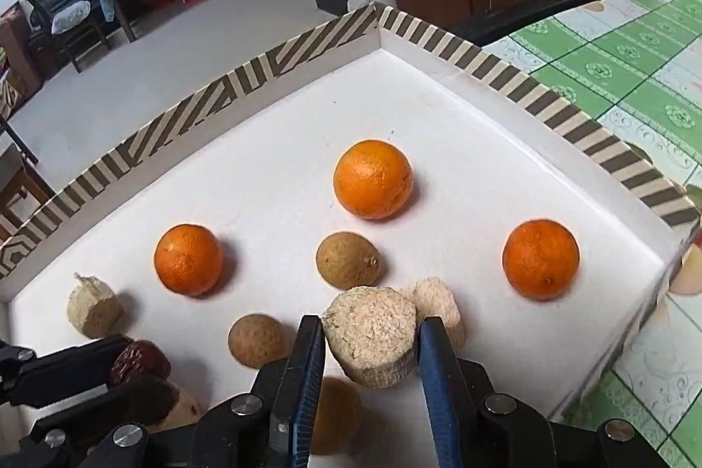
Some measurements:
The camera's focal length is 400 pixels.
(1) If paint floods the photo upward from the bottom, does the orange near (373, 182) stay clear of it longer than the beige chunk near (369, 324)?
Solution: Yes.
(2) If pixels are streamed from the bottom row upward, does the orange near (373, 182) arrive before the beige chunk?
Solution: No.
